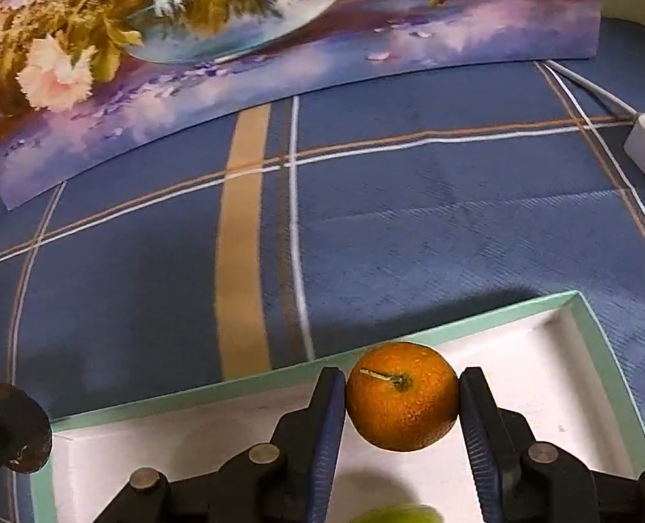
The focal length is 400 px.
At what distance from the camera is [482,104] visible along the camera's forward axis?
240 mm

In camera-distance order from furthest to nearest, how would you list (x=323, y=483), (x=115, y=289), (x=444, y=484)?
(x=115, y=289) → (x=444, y=484) → (x=323, y=483)

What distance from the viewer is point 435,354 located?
11.3 centimetres

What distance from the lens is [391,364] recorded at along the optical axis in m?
0.109

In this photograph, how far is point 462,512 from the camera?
0.132 m

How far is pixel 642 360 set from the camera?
0.136 meters

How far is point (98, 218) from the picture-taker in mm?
272

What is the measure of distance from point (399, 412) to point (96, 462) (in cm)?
18.4

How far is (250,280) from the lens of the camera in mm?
203

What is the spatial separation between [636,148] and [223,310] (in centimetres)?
26.2

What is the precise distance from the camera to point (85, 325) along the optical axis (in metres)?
0.225

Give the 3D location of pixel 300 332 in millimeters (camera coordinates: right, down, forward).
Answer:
(-11, 33, 185)

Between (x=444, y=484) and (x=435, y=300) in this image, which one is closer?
(x=444, y=484)

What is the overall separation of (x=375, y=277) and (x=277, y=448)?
0.121 m

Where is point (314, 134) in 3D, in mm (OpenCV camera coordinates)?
(-7, -83, 255)

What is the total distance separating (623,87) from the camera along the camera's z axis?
0.741 feet

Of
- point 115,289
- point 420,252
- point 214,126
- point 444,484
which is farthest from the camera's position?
point 214,126

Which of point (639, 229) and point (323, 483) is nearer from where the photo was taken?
point (323, 483)

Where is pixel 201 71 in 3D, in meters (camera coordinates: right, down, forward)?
(-0.095, -0.139, 0.264)

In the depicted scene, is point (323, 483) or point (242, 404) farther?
point (242, 404)

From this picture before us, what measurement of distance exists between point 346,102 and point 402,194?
0.097 m

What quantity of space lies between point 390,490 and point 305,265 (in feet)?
0.370

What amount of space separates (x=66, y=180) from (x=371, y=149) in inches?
11.38
